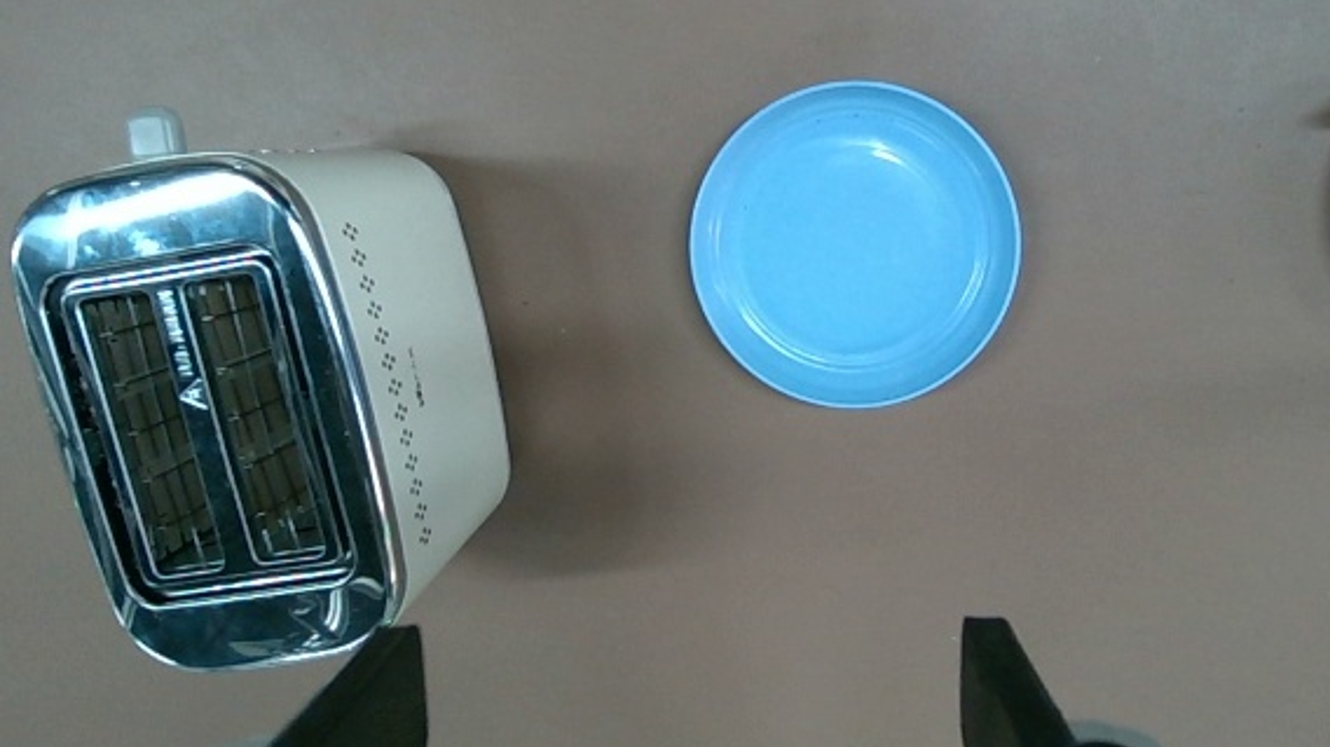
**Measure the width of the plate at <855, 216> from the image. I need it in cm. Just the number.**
20.0

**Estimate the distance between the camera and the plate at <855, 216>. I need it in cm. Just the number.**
55.8

